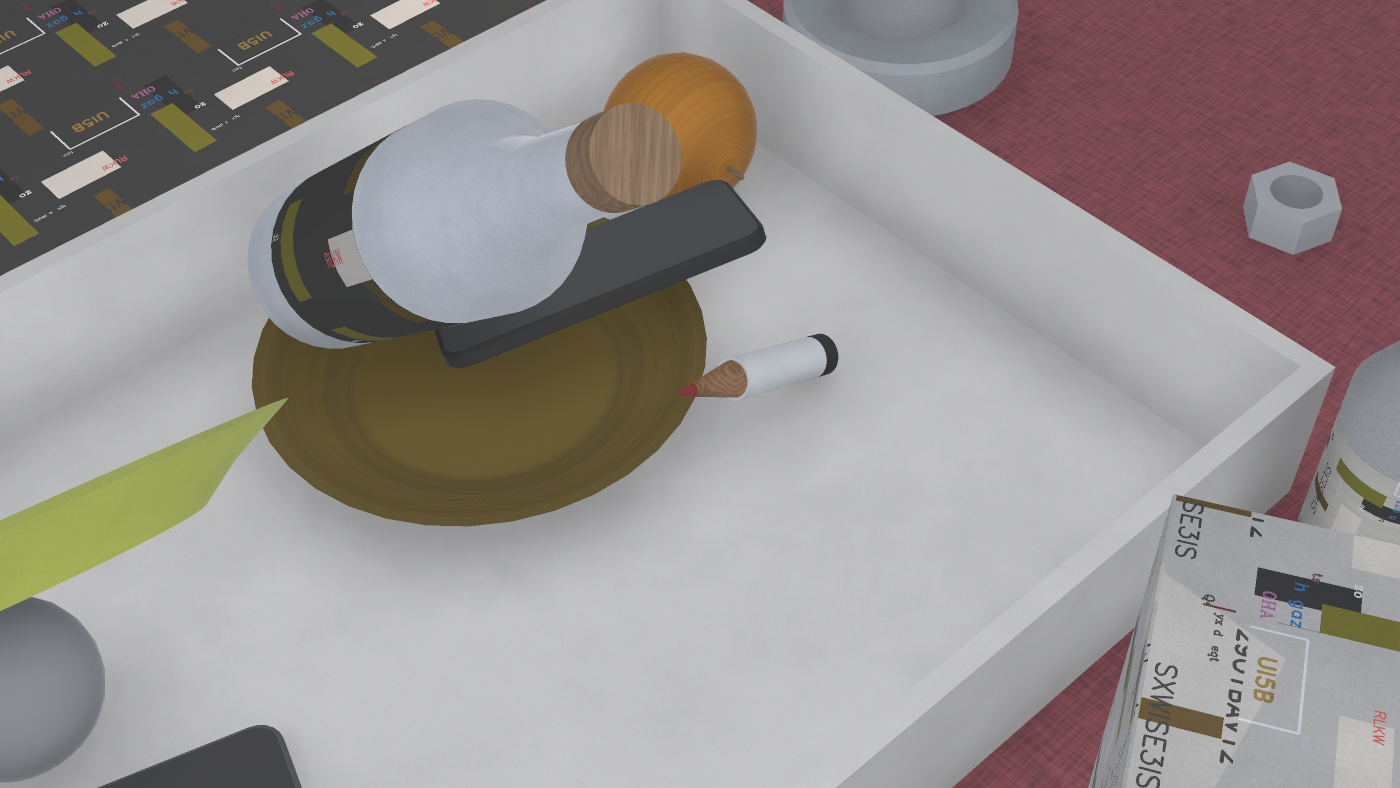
(1) how about the nut at [1292, 208], is it farther than 1500 millimeters from the camera
Return a boolean.
Solution: false
(2) Estimate how far from the lens the marker at [767, 369] is. Report lengths in mm. Tell me briefly.
Solution: I'd estimate 712 millimeters.
(3) What's the length of the vector from the phone at [622, 268] to the bottle at [451, 219]? Report lengths in mm. Tell me briefly.
Solution: ~183 millimeters
